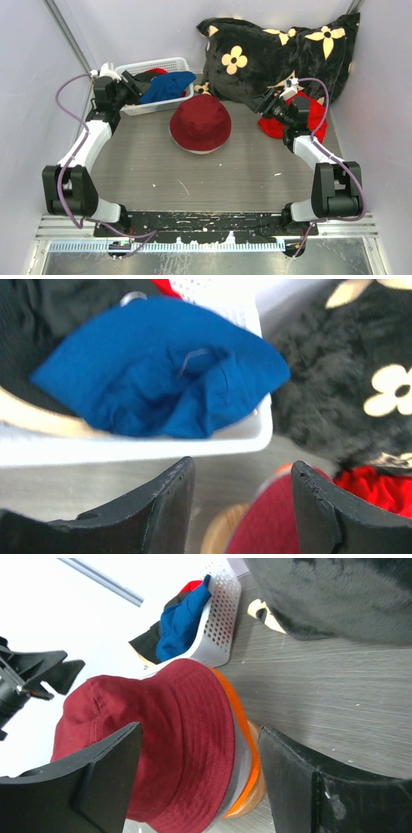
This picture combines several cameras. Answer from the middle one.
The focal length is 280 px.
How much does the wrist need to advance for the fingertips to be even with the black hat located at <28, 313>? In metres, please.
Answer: 0.160m along the approach axis.
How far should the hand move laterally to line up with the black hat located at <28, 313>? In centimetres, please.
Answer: It's 19.3cm to the left.
